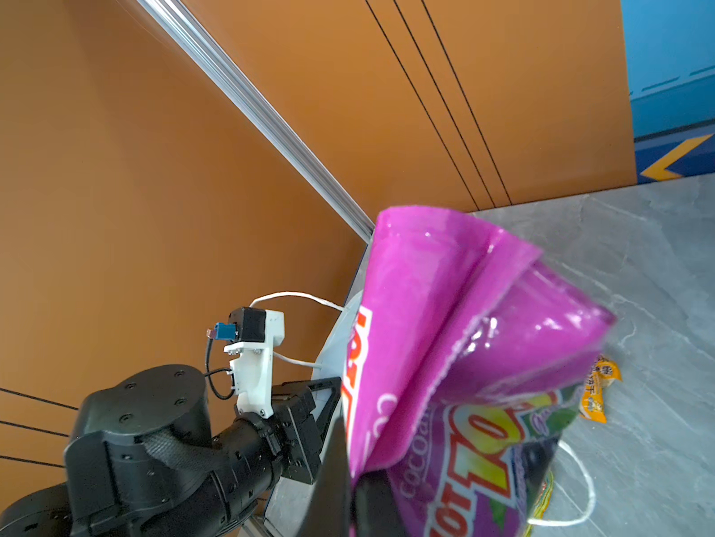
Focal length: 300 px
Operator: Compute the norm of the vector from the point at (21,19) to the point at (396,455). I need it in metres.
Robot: Approximately 0.74 metres.
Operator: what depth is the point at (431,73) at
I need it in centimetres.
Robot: Approximately 51 centimetres.
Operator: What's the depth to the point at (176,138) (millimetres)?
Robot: Approximately 580 millimetres.
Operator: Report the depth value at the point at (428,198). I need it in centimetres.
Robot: Approximately 76 centimetres.
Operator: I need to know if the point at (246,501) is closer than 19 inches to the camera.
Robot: Yep.
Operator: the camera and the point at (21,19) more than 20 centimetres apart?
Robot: Yep.
